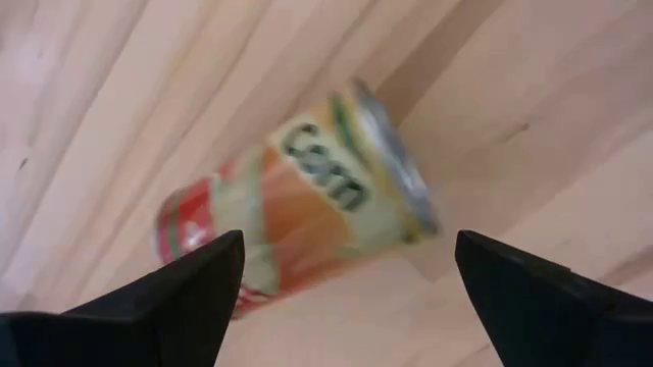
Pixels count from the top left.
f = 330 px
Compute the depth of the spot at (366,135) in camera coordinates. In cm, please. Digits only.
10.6
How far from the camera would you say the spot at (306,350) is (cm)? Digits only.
21.5
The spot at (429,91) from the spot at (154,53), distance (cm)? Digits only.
14.6
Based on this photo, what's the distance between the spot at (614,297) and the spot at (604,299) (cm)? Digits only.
0.3
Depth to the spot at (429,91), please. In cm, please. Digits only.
15.3
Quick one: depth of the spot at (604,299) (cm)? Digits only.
6.2
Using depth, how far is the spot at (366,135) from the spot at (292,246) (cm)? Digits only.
4.7
